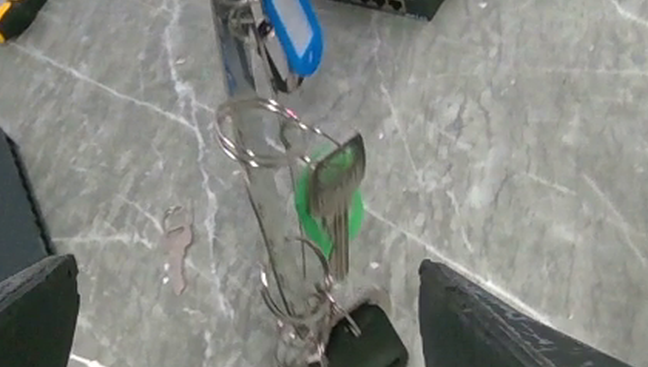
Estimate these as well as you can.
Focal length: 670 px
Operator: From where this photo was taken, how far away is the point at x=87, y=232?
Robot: The camera is 49.4 cm from the point at x=87, y=232.
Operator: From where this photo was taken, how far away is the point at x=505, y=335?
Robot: The camera is 10.1 cm from the point at x=505, y=335.
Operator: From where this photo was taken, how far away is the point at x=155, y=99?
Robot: The camera is 55.3 cm from the point at x=155, y=99.
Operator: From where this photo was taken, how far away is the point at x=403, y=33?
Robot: The camera is 51.9 cm from the point at x=403, y=33.
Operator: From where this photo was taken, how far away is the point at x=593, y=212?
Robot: The camera is 40.3 cm from the point at x=593, y=212.
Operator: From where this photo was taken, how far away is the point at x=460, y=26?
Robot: The camera is 50.8 cm from the point at x=460, y=26.
